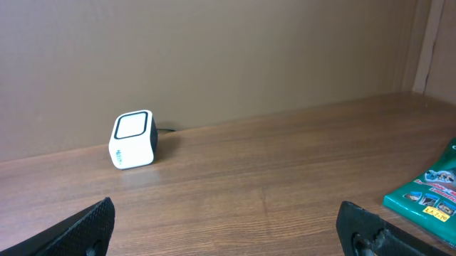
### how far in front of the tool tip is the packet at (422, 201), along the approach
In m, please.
0.150 m

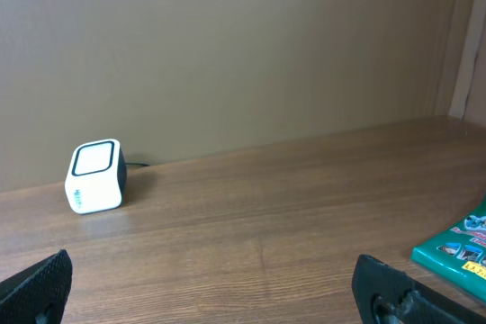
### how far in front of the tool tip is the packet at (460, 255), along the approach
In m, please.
0.150 m

